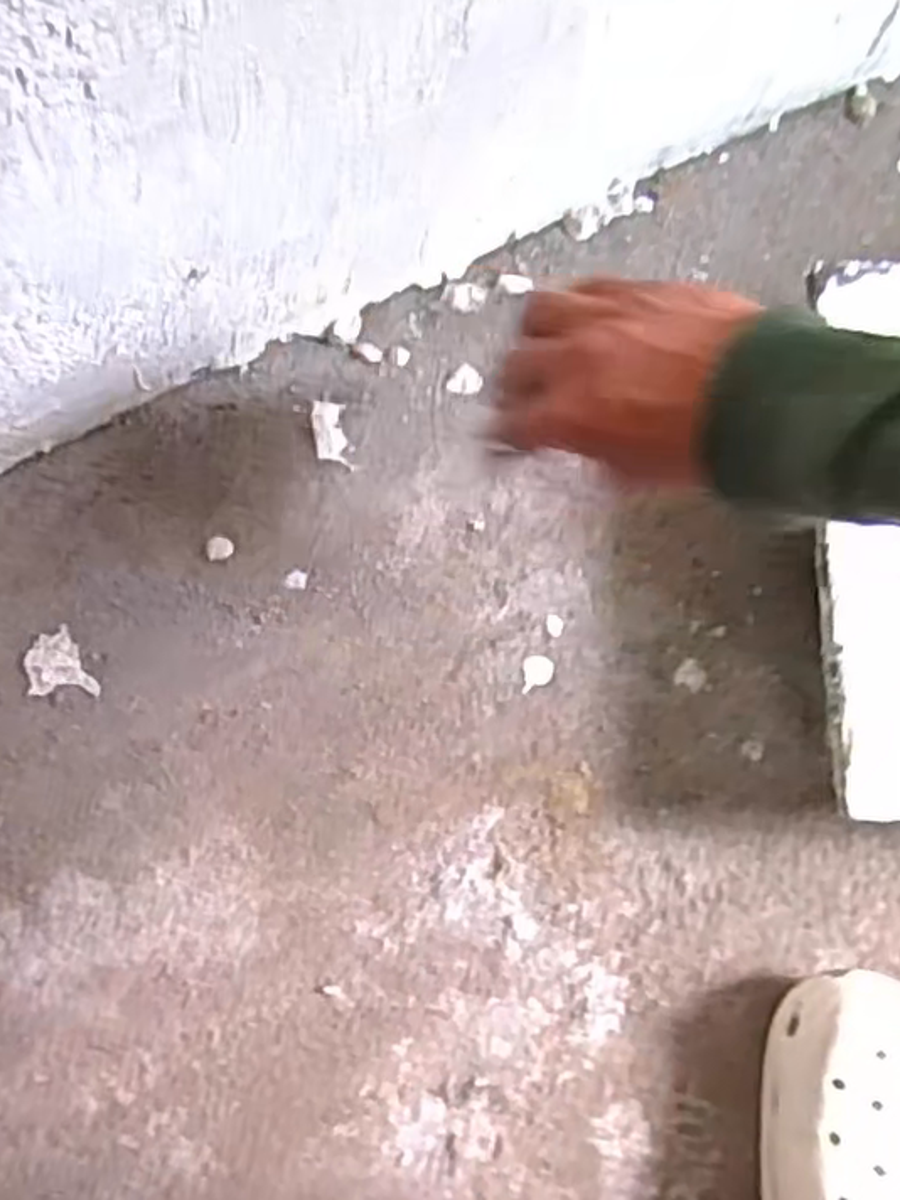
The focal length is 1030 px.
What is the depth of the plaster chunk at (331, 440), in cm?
59.9
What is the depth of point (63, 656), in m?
0.573
